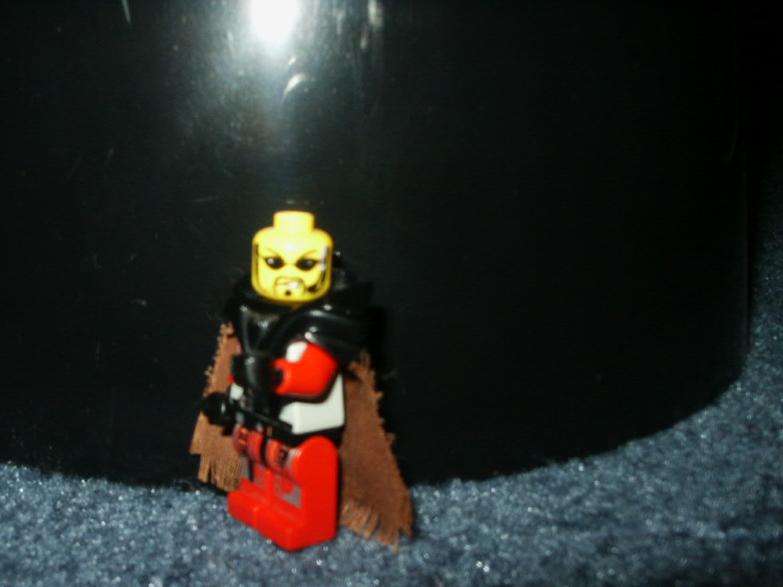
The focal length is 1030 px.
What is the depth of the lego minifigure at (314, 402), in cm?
13.6
